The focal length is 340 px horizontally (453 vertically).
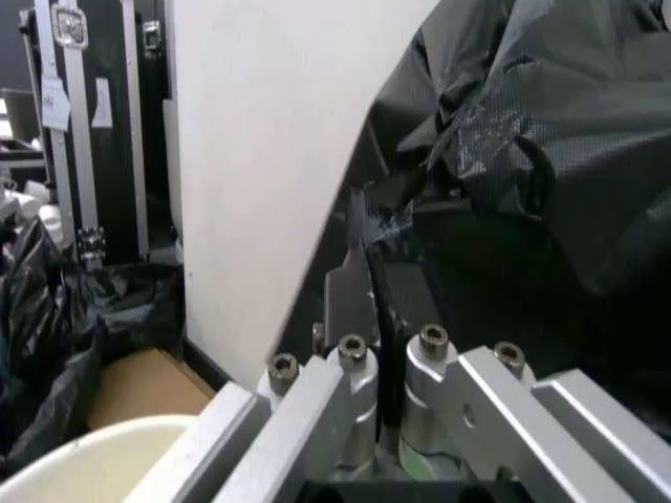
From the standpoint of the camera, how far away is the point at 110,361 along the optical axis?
0.739m

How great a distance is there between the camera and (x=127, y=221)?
1.100 meters

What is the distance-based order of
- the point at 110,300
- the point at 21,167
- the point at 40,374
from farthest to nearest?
the point at 21,167 → the point at 110,300 → the point at 40,374

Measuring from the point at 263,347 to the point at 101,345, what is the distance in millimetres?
329

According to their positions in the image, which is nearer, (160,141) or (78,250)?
(78,250)

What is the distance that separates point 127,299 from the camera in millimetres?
784

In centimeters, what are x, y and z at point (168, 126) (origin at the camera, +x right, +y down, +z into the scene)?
(-53.8, -31.8, 111.9)

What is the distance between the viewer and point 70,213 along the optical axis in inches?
38.95

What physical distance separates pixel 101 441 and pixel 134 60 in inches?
39.31

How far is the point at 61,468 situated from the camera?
28.9cm

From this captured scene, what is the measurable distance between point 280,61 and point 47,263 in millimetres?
671

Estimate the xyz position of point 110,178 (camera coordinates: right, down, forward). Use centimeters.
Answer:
(-68.1, -17.6, 104.4)

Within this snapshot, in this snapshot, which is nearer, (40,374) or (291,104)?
(291,104)

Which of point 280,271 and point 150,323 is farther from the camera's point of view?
point 150,323

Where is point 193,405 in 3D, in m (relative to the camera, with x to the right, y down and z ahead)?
(-0.274, 0.223, 0.674)

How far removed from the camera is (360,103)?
0.455 m

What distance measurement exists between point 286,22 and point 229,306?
17.17 inches

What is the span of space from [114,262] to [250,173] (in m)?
0.728

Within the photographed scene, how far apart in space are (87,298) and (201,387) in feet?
1.136

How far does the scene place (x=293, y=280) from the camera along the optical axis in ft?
1.926

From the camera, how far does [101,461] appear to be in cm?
30.8

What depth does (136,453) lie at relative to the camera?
0.322 meters

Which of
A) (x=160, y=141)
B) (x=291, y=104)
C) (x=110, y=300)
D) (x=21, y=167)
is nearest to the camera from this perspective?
(x=291, y=104)
